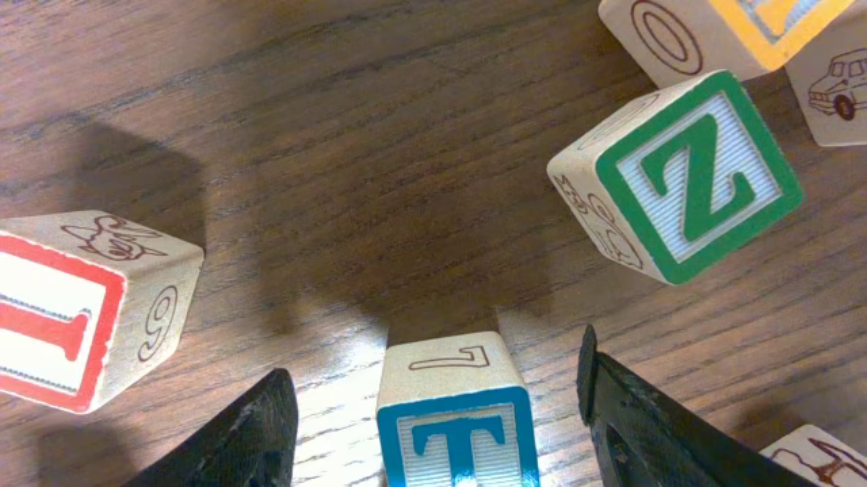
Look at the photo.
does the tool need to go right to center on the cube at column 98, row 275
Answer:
No
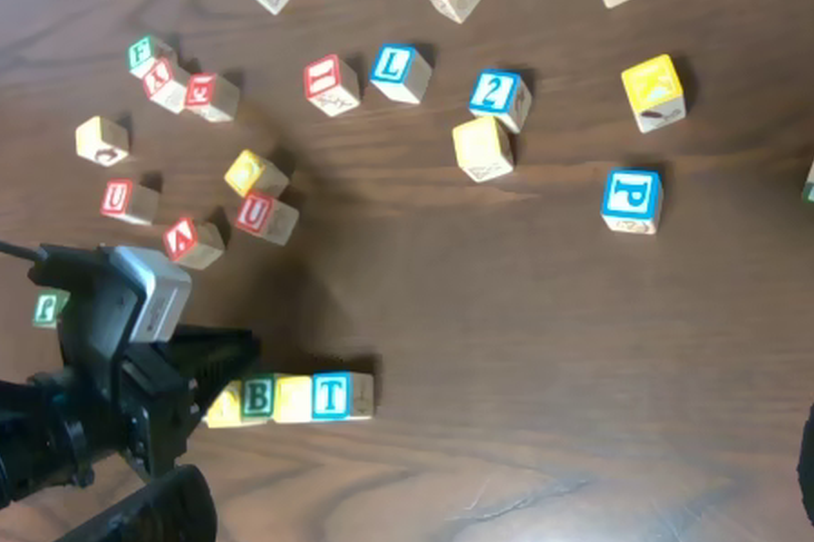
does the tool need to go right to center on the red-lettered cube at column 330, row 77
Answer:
No
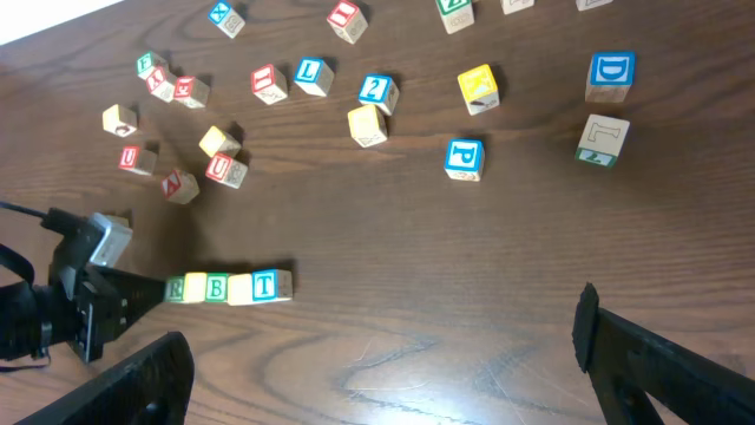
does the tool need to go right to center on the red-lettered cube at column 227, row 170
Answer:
No
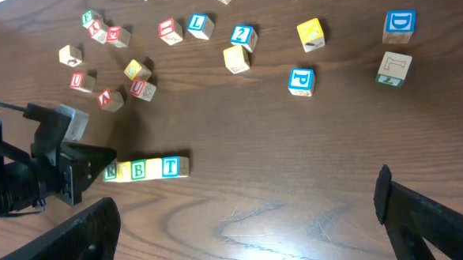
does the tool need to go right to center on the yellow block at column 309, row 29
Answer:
Yes
